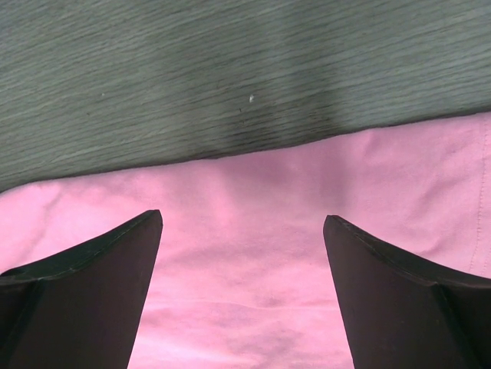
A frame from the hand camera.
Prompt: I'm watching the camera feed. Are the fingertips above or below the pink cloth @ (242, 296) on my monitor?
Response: Above

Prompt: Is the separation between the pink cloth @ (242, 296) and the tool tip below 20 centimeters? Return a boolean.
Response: True

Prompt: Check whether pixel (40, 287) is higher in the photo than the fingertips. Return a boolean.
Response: False

